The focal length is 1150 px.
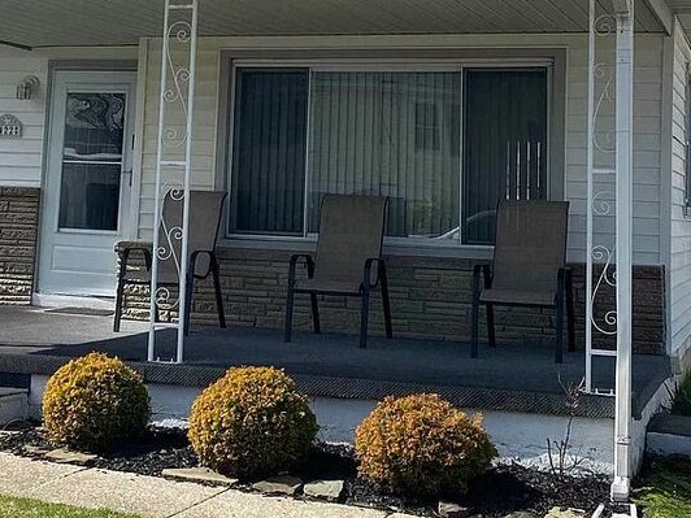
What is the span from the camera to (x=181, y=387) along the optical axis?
679 cm

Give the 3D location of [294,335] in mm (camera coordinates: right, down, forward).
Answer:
(-389, 560, 8615)

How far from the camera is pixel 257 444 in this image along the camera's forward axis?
5871 millimetres

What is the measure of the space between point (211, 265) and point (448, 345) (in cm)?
188

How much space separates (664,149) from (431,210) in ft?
5.63

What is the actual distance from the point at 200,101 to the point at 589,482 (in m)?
4.51

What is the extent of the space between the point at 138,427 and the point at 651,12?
4097mm

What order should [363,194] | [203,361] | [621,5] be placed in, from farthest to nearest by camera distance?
[363,194] → [203,361] → [621,5]

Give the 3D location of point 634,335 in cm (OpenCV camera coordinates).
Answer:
(197, 51, 819)

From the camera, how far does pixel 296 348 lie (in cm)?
784

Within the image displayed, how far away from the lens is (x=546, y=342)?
839 cm

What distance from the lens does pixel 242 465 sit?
5.93m

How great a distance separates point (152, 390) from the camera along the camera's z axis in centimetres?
687

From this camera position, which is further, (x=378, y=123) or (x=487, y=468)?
(x=378, y=123)

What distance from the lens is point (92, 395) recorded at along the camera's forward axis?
627cm

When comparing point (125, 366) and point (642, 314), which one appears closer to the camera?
point (125, 366)

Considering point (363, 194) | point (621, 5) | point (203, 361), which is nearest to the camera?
point (621, 5)

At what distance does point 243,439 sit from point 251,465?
15cm

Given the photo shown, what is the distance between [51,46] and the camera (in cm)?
987

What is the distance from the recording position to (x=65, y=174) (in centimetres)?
993

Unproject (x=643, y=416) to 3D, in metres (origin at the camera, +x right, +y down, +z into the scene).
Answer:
(1.64, 0.86, 6.65)

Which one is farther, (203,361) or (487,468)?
(203,361)

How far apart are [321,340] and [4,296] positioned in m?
3.27
